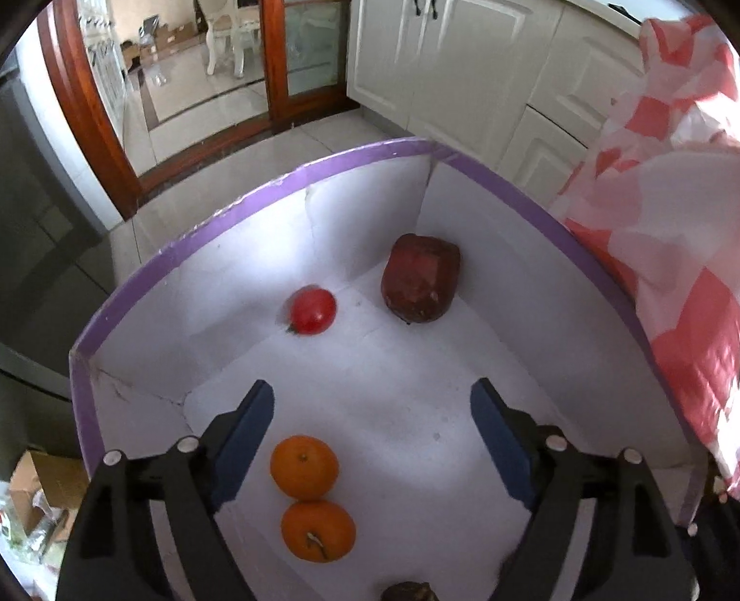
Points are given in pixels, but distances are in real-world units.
The distance separating point (214, 160) and point (242, 338) is roughly 113.1cm.
In the comparison between point (508, 118) and point (251, 374), the closer to the camera is point (251, 374).
By my estimate, point (531, 121) is 57.3cm from the camera.
